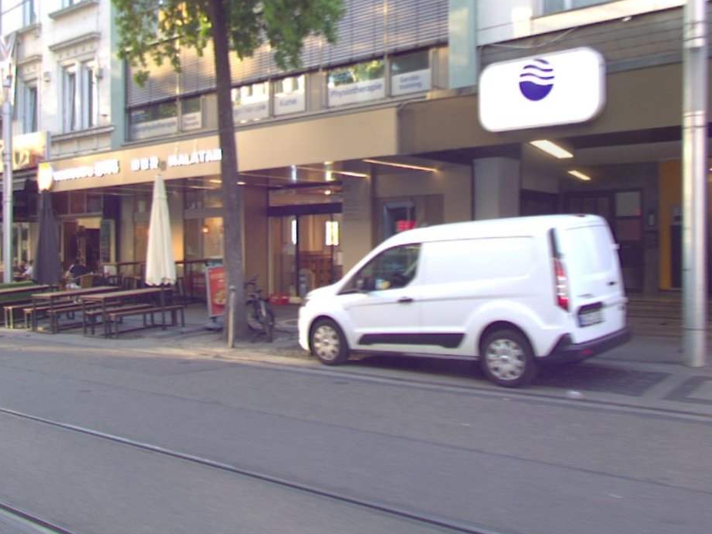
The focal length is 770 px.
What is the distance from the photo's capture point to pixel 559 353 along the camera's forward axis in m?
8.20

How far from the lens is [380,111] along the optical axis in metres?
12.9

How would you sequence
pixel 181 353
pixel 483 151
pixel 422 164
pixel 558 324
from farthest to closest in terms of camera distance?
pixel 422 164 > pixel 483 151 > pixel 181 353 > pixel 558 324

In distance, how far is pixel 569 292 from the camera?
8.18 m

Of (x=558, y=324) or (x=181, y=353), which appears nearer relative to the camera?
(x=558, y=324)

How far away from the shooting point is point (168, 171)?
16.4 metres

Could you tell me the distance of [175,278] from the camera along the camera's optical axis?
552 inches

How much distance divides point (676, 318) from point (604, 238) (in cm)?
449

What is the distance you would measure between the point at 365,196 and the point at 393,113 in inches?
147

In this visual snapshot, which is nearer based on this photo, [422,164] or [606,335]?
[606,335]

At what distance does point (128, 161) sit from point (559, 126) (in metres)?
10.2

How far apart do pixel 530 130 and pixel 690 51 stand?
2.55 metres

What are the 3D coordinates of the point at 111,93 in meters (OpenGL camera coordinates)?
(-7.01, 4.83, -21.53)

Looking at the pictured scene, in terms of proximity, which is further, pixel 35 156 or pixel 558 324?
pixel 35 156

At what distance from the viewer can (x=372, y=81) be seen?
53.0ft

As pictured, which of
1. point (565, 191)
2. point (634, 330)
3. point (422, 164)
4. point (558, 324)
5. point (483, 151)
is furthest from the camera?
point (565, 191)

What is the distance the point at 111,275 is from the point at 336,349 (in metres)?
12.8

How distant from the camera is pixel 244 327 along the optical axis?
12809mm

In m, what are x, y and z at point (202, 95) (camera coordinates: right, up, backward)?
(-3.94, 4.27, -19.37)

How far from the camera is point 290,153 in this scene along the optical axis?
1415 cm

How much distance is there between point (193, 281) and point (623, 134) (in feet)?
38.4

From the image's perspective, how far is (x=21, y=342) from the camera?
13651 millimetres

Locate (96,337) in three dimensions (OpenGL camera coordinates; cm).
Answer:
(-480, -126, -1403)
